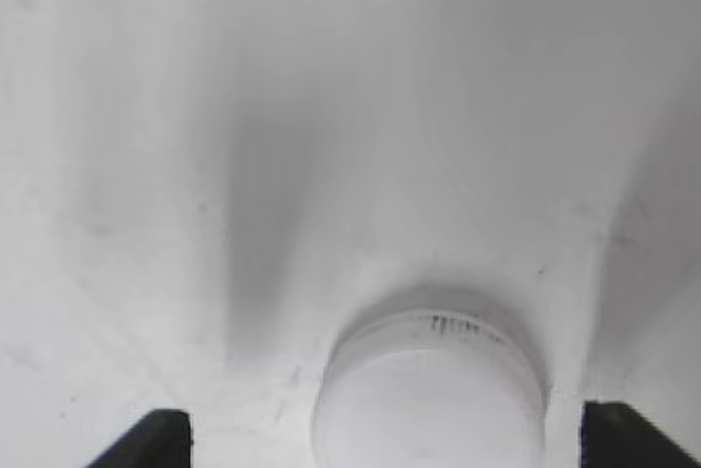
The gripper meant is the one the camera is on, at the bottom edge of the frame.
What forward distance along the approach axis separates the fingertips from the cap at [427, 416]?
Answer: ~1.0 centimeters
